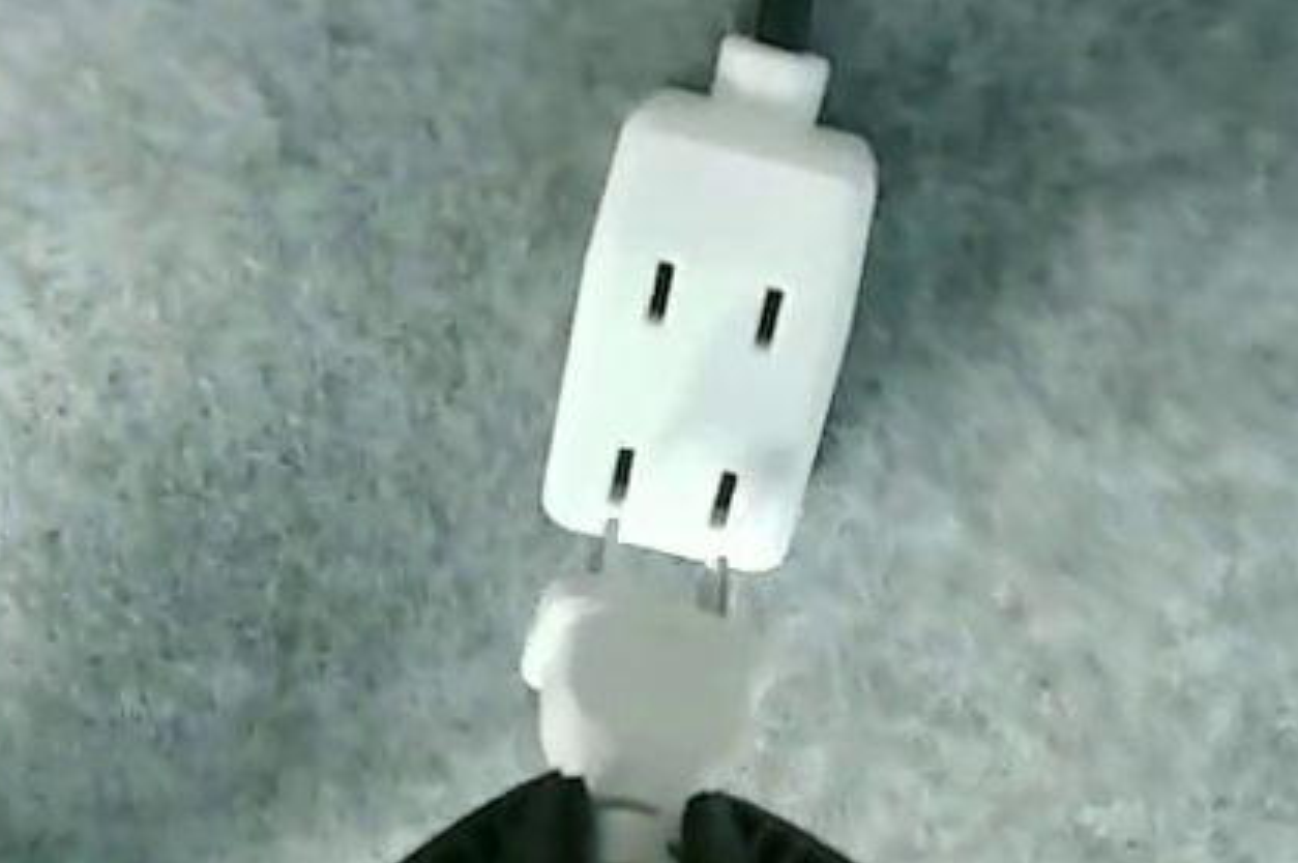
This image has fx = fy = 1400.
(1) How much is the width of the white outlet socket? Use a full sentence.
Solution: The physical width of the white outlet socket comes out to 2.9 centimetres.
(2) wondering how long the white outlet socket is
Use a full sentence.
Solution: At its longest, the white outlet socket measures roughly 5.5 centimetres.
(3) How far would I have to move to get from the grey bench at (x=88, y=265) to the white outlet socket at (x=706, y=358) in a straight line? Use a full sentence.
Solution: The distance of the grey bench from the white outlet socket is about 8.0 centimetres.
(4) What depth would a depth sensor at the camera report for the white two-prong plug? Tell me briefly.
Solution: The white two-prong plug sits 13.1 centimetres from the camera.
